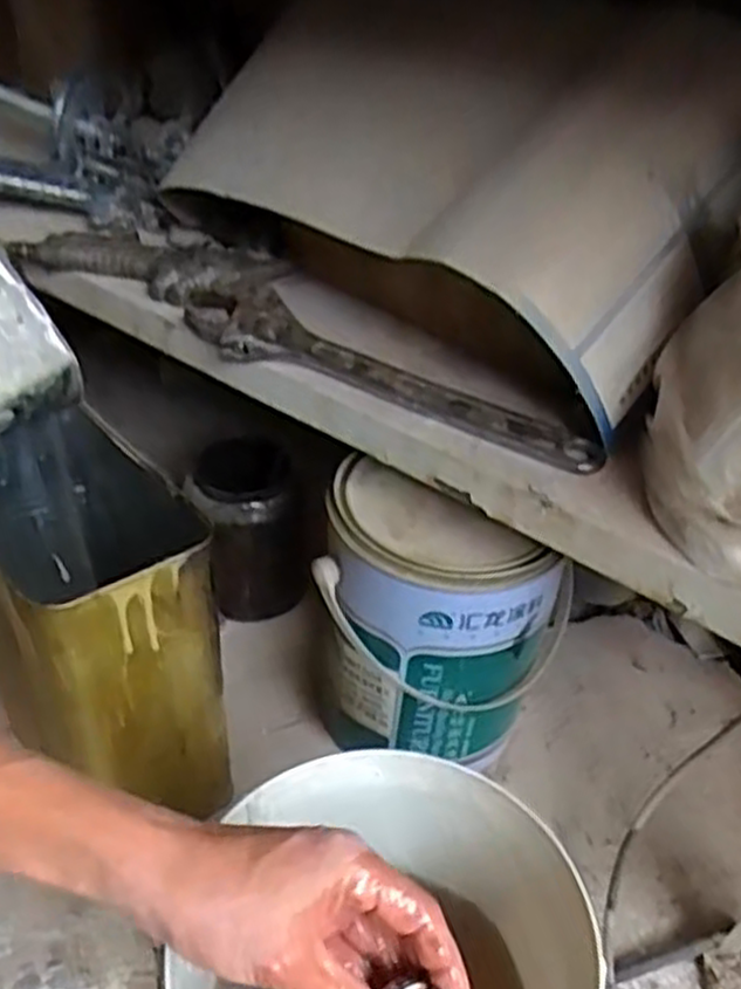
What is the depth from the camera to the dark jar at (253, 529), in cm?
76.7
